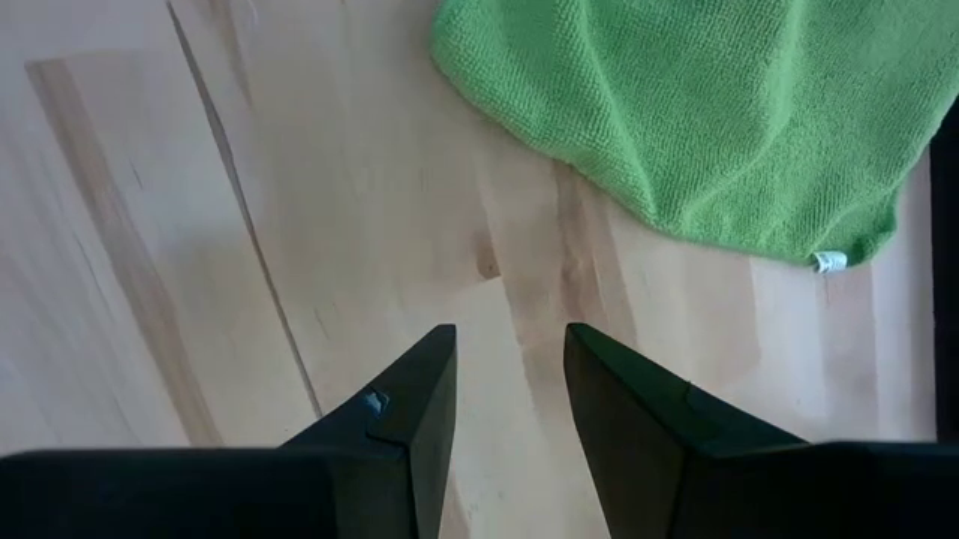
To blur out the white tag @ (830, 259) for privacy, which half of the image should I blur, left or right?

right

Measuring the white tag @ (830, 259)'s sideways offset from the gripper along the camera's right-to-left axis, is it positive or negative?

negative

Should the camera swing right or left to bring the green towel @ (743, 111) toward the centre of the view?

right

